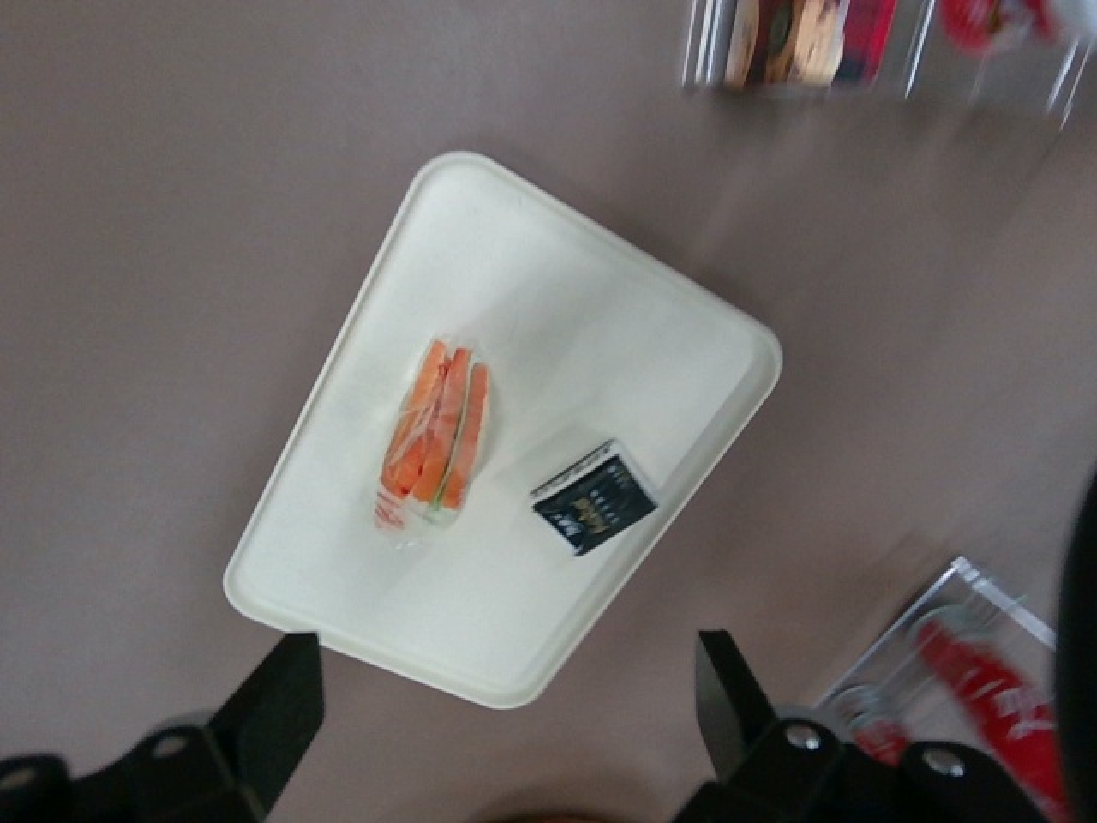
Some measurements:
> need distance the sandwich near (436, 436) to the tray near (566, 309)
Options: 25.5 cm | 54.3 cm | 115.6 cm | 12.0 cm
12.0 cm
> How wide is the tray near (566, 309) from the gripper's point of view?
Options: 27.0 cm | 39.8 cm | 12.4 cm | 18.3 cm
27.0 cm
